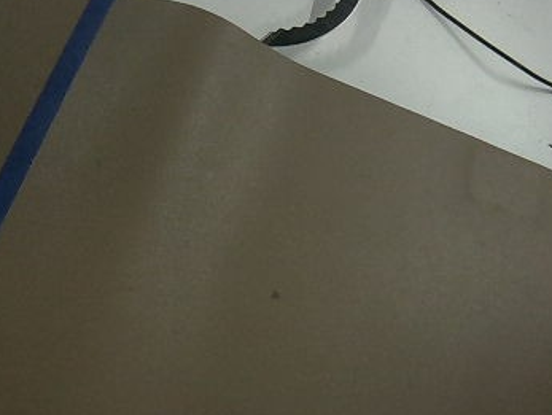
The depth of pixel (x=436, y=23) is 0.538 metres.
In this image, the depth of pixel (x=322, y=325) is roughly 0.324 metres.
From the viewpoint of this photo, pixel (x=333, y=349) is 0.322 metres away.
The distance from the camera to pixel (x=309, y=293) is 0.328 metres.
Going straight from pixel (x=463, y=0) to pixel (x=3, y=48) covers 0.357 metres.
